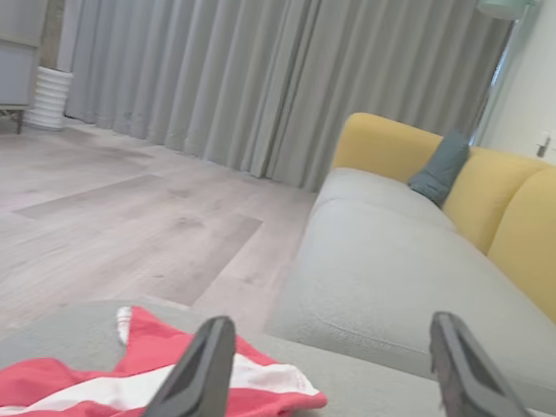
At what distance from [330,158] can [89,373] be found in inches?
142.82

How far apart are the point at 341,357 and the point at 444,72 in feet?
11.751

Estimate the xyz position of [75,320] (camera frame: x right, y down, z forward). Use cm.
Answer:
(-19.6, 10.9, 49.1)

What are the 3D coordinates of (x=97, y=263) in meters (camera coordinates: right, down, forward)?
(-0.538, 0.169, 1.540)

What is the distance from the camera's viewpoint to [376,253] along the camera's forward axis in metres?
1.036

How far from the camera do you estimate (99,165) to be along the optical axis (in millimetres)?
2821

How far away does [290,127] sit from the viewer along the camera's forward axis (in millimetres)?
3908

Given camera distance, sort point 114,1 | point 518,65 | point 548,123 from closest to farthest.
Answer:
1. point 548,123
2. point 518,65
3. point 114,1

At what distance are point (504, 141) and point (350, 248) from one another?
2.296m

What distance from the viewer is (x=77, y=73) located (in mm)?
4045

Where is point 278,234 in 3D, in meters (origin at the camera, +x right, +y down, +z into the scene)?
(0.006, 0.129, 2.399)

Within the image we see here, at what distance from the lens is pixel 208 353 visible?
0.090m

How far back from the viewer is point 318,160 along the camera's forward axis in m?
3.919

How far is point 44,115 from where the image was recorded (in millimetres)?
3341

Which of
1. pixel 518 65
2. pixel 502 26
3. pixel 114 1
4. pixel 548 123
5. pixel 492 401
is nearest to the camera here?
pixel 492 401

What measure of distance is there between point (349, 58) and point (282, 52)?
0.488m

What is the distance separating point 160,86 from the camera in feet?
13.056

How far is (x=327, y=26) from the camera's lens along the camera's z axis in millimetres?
3789

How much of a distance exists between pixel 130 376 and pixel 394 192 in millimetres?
2037

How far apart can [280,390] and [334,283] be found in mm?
456

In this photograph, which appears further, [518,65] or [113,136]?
[113,136]

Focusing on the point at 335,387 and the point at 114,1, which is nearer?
the point at 335,387

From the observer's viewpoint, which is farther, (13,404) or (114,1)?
(114,1)
